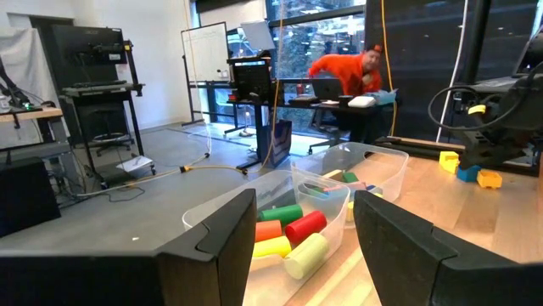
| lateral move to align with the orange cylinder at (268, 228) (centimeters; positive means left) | 2 |
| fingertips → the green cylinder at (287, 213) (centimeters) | 31 |
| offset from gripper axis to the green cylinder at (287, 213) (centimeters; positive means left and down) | [-1, 17] |
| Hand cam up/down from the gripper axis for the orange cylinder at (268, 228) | down |
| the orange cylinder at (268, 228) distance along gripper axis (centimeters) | 23 |
